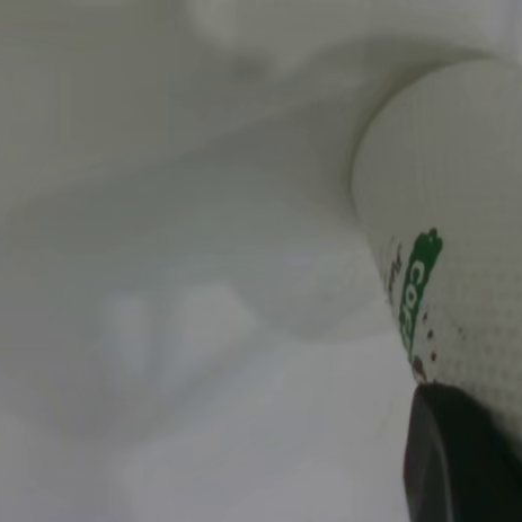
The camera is 187mm above the table.
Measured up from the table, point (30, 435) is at 0mm.
